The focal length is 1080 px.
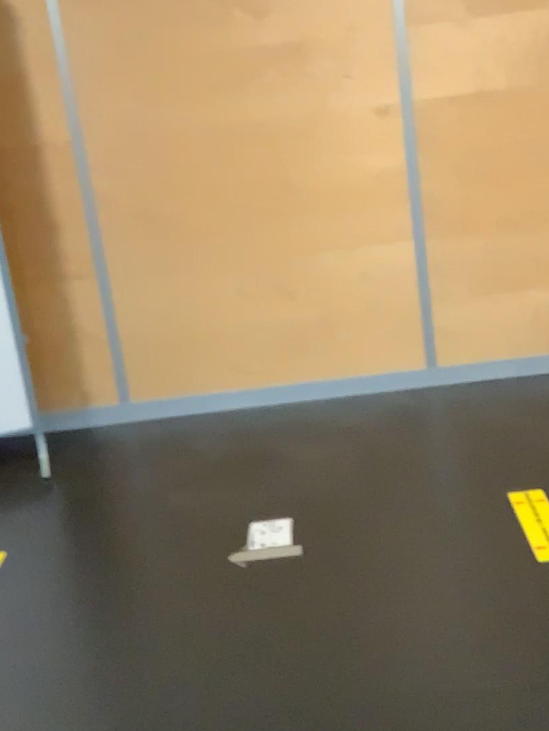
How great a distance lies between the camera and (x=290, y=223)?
12.8 ft

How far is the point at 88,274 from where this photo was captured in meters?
3.98

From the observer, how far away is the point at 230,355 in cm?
407

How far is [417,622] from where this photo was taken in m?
2.57

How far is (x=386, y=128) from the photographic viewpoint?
3766 millimetres

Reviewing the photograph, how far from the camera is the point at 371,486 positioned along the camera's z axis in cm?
333

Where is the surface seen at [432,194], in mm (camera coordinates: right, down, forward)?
(566, -617, 3841)

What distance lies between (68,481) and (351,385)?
109 cm

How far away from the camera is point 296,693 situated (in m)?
2.37

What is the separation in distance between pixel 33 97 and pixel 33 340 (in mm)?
886

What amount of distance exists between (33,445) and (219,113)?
1.35m

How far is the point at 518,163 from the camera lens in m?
3.80

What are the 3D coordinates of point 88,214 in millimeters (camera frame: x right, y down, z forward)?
(-667, -546, 3907)

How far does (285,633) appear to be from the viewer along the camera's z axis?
261 centimetres

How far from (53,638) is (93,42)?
6.67 ft

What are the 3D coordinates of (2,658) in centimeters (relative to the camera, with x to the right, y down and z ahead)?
(-65, 70, 267)
